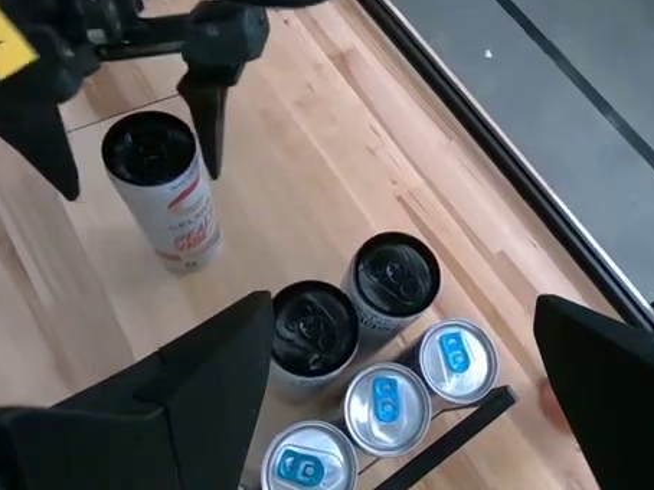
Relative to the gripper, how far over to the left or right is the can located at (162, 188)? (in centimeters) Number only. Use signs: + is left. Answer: 13.8
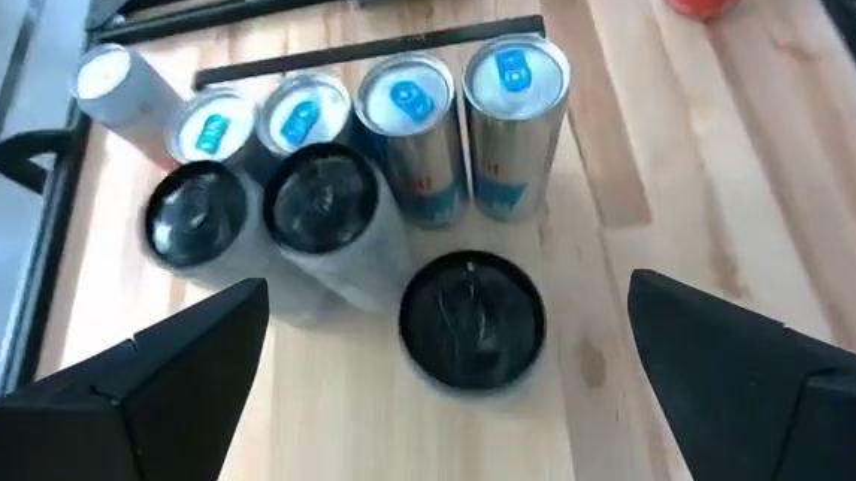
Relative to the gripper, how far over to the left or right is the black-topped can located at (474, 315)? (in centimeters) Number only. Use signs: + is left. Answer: -2.0
